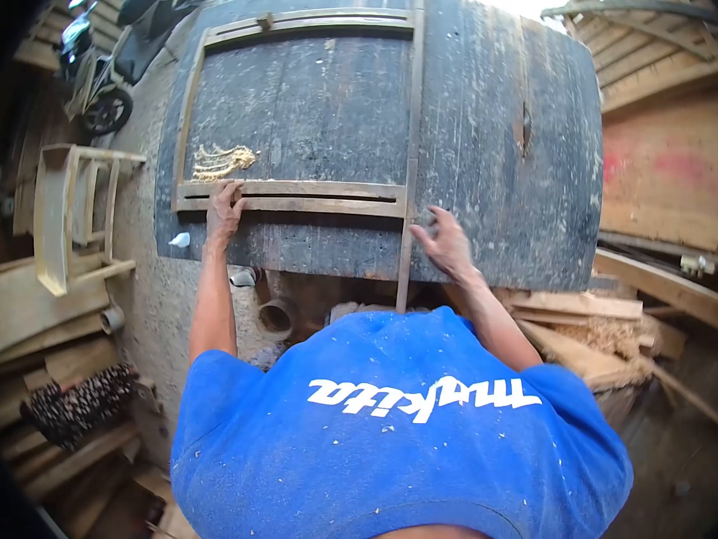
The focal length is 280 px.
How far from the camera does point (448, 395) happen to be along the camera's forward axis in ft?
0.731

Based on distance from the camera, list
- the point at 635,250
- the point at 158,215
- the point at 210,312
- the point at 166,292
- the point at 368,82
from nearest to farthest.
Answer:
the point at 210,312
the point at 368,82
the point at 158,215
the point at 635,250
the point at 166,292

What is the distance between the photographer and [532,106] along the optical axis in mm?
514

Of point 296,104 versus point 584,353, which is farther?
point 584,353

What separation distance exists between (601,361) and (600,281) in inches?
18.73

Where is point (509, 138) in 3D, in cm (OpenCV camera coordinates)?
(36.3, -32.0, 54.4)

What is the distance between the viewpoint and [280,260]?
647mm

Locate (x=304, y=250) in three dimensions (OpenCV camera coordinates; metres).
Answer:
(-0.129, -0.045, 0.638)

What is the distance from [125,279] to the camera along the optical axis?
1554mm

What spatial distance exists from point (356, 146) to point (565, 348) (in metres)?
1.215

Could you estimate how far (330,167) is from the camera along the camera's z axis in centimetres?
59.1

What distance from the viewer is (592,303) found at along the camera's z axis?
3.221 feet

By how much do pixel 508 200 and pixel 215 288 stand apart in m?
0.663

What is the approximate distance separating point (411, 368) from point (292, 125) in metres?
0.571

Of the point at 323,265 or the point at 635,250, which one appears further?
the point at 635,250

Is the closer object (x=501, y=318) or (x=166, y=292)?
(x=501, y=318)

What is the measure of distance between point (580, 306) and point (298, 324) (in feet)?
4.837

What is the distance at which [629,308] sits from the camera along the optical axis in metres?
0.783

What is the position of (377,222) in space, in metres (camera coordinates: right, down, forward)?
(0.042, -0.106, 0.616)

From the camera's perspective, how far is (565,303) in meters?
1.107

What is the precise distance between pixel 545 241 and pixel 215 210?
30.85 inches

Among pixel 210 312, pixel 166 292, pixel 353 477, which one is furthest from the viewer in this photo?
pixel 166 292

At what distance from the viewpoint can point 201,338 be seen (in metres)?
0.374
